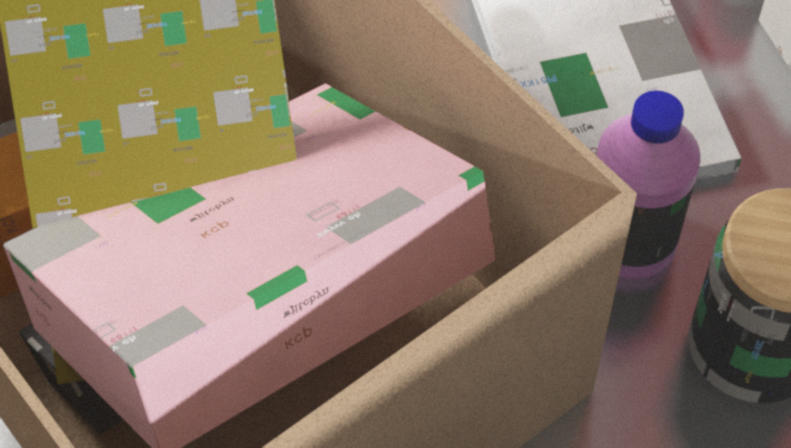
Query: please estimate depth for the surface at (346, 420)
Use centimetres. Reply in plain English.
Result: Close to 70 cm.
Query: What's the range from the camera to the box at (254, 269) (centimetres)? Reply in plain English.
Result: It's roughly 76 cm from the lens.
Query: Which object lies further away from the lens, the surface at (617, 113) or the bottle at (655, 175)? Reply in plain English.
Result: That would be the surface at (617, 113).
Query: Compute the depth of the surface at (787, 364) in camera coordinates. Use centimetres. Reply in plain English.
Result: I'd say 88 cm.
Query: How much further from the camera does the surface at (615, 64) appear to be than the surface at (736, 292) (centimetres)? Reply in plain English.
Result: Something like 21 cm.
